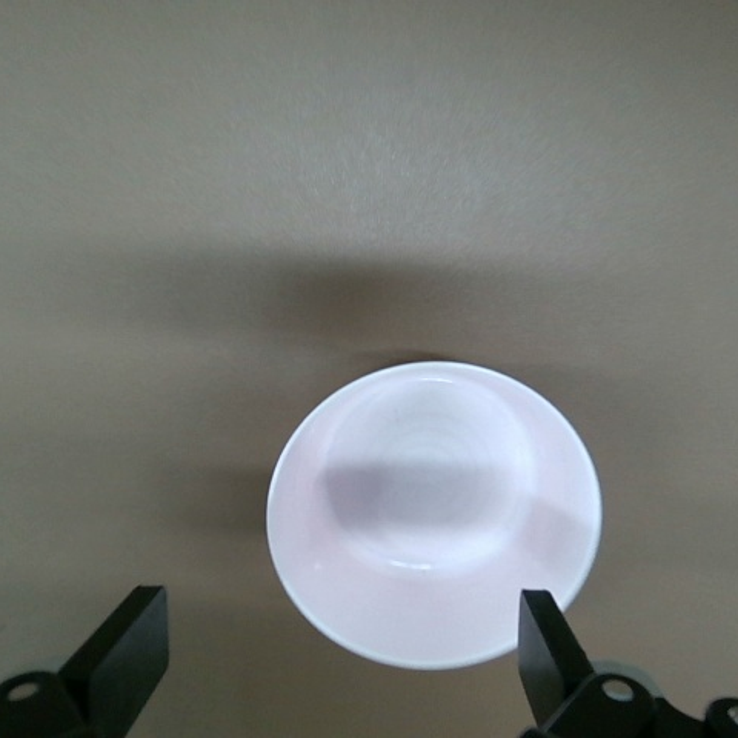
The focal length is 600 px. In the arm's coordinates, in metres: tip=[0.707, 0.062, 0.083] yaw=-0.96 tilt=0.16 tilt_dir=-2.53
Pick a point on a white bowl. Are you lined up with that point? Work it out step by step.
White bowl: at (434, 492)
Spot straight below the gripper: (359, 457)
Error right in the image ≈ 0.034 m
Error up in the image ≈ -0.018 m
Image right, in the arm's axes = (cos(yaw), sin(yaw)) = (cos(-0.96), sin(-0.96)) = (0.574, -0.819)
Image up, in the arm's axes = (-sin(yaw), cos(yaw)) = (0.819, 0.574)
Move = error right * image right + error up * image up = 0.034 * (0.574, -0.819) + (-0.018) * (0.819, 0.574) = (0.005, -0.038) m
Goal = tip + move = (0.707, 0.062) + (0.005, -0.038) = (0.712, 0.024) m
Length of the move = sqrt(0.005^2 + (-0.038)^2) = 0.038 m
Lined up (within 0.02 m)? 0.038 >= 0.02, so no
